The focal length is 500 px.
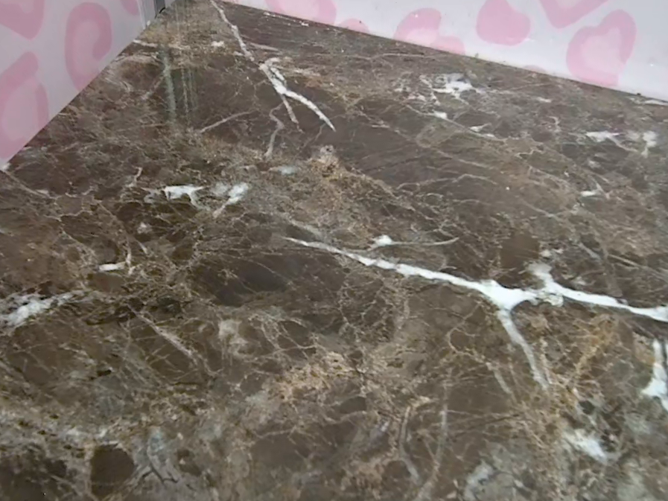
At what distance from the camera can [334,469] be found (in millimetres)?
171

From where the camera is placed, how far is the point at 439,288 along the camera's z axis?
0.234 m

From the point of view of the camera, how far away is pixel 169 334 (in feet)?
0.651

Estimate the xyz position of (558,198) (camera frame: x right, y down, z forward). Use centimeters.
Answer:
(11.7, -2.4, 28.7)

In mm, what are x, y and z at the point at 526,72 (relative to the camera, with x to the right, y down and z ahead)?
(130, -112, 380)

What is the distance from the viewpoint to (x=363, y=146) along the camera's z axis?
0.299 metres

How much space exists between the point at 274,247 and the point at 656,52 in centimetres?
30.5

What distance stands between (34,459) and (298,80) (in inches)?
10.34

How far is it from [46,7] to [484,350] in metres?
0.316

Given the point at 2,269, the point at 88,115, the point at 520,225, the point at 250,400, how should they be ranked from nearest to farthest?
the point at 250,400
the point at 2,269
the point at 520,225
the point at 88,115

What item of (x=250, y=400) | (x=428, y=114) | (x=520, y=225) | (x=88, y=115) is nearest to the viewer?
(x=250, y=400)

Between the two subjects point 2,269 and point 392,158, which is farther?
point 392,158

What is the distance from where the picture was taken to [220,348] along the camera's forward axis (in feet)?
0.648

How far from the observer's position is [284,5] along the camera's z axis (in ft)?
1.330

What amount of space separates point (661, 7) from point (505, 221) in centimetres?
20.1

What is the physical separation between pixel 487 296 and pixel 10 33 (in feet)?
0.980

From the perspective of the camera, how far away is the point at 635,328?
0.233m

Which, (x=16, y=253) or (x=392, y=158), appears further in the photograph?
(x=392, y=158)

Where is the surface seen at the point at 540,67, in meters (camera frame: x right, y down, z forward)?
(0.145, -0.120, 0.397)

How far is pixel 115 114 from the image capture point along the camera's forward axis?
29.6 centimetres

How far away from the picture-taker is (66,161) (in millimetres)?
263

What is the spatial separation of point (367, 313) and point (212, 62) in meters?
0.214

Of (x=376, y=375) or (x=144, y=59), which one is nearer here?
(x=376, y=375)
